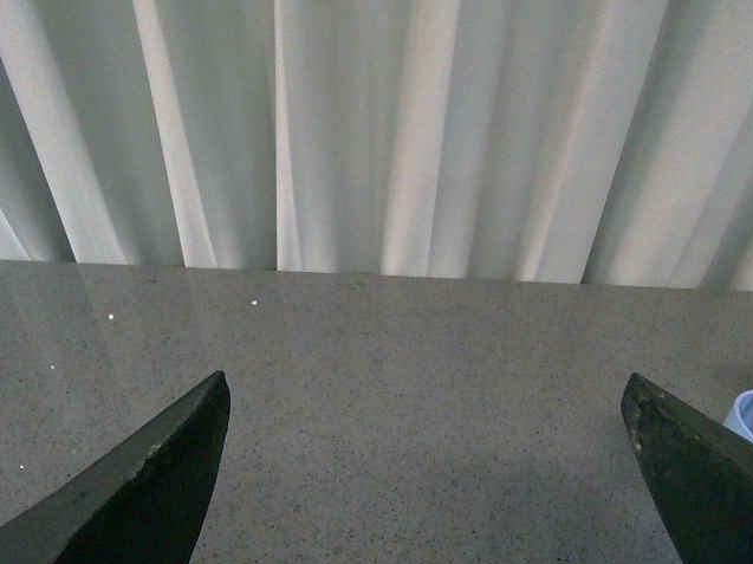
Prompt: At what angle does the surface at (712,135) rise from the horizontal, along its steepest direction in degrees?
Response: approximately 87 degrees

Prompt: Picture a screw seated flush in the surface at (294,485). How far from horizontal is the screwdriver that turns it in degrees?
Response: approximately 90 degrees

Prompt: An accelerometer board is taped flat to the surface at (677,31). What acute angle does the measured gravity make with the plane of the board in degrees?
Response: approximately 7 degrees

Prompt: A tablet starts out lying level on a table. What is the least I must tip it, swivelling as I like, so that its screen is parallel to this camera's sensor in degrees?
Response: approximately 60 degrees

